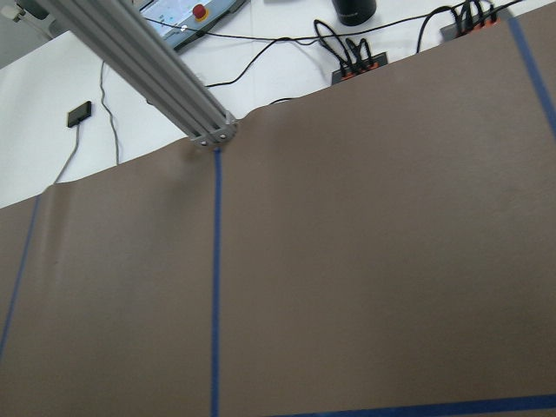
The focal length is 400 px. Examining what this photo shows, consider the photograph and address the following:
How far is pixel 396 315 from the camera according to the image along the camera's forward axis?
1.302 ft

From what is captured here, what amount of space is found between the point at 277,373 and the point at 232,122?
33.9 cm

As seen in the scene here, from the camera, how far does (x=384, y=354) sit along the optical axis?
0.388 metres

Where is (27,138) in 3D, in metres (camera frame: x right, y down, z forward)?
(-0.671, -0.183, 1.069)

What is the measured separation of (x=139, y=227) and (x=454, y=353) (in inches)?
17.69

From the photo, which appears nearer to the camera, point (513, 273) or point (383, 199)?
point (513, 273)

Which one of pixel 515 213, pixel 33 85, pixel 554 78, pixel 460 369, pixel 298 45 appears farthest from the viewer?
pixel 33 85

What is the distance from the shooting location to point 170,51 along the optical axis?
46.5 centimetres

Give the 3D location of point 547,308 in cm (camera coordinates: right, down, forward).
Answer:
(23.4, 8.8, 34.6)

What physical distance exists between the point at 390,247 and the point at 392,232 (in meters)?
0.017

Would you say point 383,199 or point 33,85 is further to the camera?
point 33,85

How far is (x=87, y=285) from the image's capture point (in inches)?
23.63

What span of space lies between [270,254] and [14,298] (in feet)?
1.551

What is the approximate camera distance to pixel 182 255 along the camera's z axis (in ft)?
1.779

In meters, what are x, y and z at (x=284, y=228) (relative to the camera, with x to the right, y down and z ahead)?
(0.008, 0.027, 0.490)

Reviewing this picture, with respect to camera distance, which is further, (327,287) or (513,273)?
(327,287)

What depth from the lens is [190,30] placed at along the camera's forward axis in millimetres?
885

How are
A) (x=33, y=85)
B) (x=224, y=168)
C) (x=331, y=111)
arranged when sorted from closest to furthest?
1. (x=331, y=111)
2. (x=224, y=168)
3. (x=33, y=85)

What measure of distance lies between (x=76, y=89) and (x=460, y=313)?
1.063m

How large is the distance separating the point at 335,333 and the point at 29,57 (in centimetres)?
134.8

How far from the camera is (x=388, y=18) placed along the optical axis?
0.688m

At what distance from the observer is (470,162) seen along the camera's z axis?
0.424 metres

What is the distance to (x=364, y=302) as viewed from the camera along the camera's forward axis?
1.361ft
